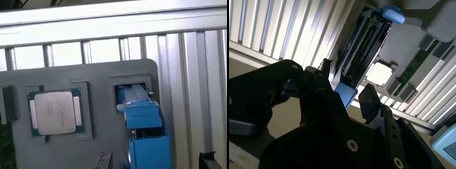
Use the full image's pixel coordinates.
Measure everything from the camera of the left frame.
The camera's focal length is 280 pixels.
**Estimate the distance between the camera and the green memory stick at (4, 142). Give it in inches.**
11.3 inches.

**From where this photo was taken, how far away is the surface at (187, 13)? Give it in inches.**
11.2 inches.

**How far is the surface at (3, 88) from the green memory stick at (4, 142)? Give it in inches.**
2.2 inches.

**the depth at the surface at (126, 55)? Give it in inches.**
11.5 inches.

**Using depth, how far is the surface at (141, 62) from the surface at (187, 13)? Give it in inches.**
2.7 inches.

